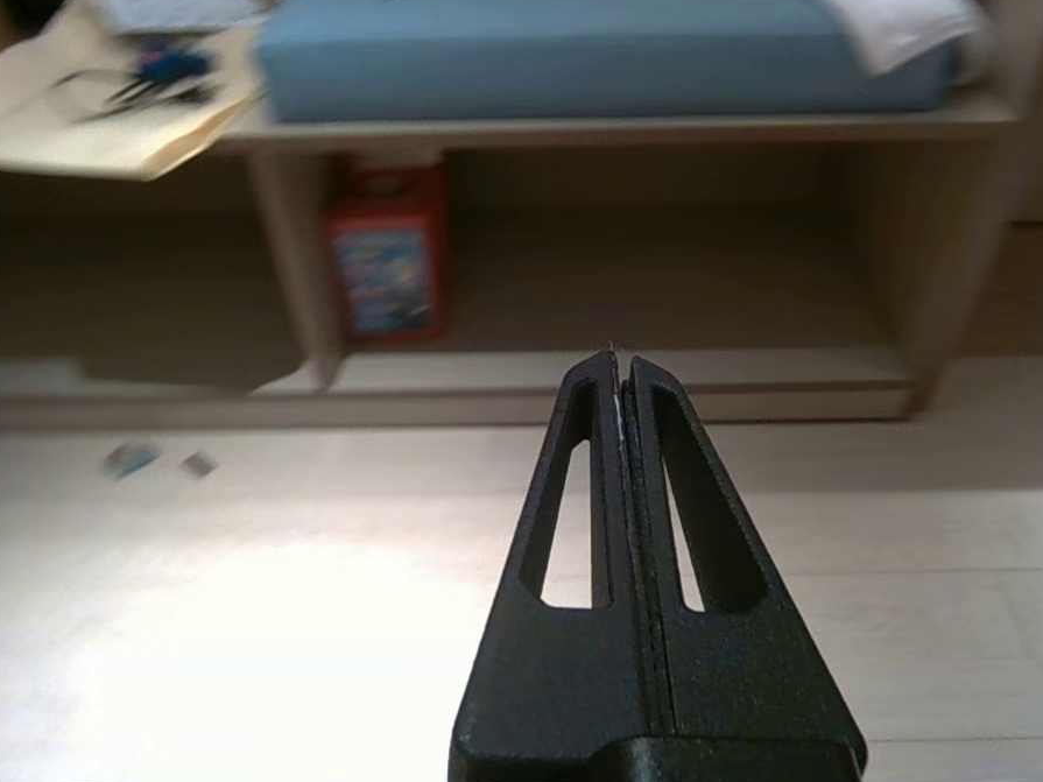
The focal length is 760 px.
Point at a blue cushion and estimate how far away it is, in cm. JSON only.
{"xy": [450, 51], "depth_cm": 74.7}
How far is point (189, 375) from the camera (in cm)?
103.2
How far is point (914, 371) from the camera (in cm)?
100.2
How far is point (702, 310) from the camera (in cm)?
111.6
